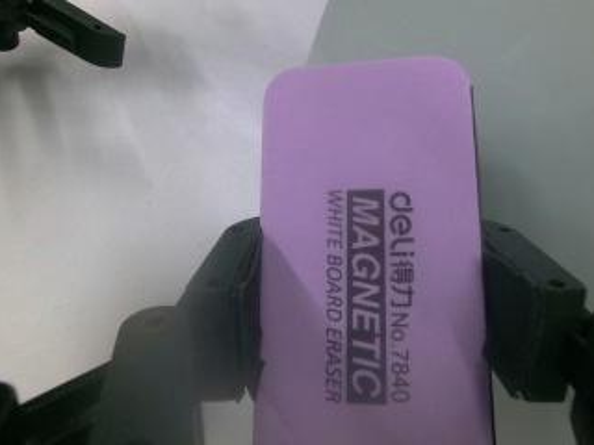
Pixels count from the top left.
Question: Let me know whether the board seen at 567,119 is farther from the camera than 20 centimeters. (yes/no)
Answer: no

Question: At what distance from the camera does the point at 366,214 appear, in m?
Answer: About 0.080 meters from the camera.

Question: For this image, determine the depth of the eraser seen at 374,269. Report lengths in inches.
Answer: That's 3.1 inches.

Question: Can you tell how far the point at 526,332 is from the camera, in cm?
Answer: About 6.4 centimeters.

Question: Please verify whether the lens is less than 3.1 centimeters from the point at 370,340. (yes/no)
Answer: no

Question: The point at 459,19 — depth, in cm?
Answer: I'd say 12.8 centimeters.

